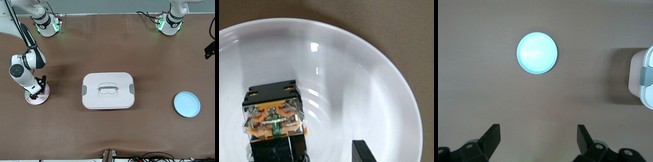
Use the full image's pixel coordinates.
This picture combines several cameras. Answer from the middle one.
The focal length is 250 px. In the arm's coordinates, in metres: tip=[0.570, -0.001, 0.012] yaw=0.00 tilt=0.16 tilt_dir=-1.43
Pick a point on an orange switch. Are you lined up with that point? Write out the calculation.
Orange switch: at (274, 121)
Going straight down, the gripper lands at: (277, 145)
Gap right in the picture ≈ -0.001 m
Gap up in the picture ≈ 0.024 m
Picture right, in the arm's axes = (cos(yaw), sin(yaw)) = (cos(0.00), sin(0.00)) = (1.000, 0.000)
Picture up, in the arm's axes = (-sin(yaw), cos(yaw)) = (0.000, 1.000)
Move = gap right × picture right + gap up × picture up = -0.001 × (1.000, 0.000) + 0.024 × (0.000, 1.000) = (-0.001, 0.024) m
New position = tip + move = (0.570, -0.001) + (-0.001, 0.024) = (0.569, 0.023) m
Distance to move = √((-0.001)² + 0.024²) = 0.024 m
Lined up (within 0.02 m)? 0.024 ≥ 0.02, so no
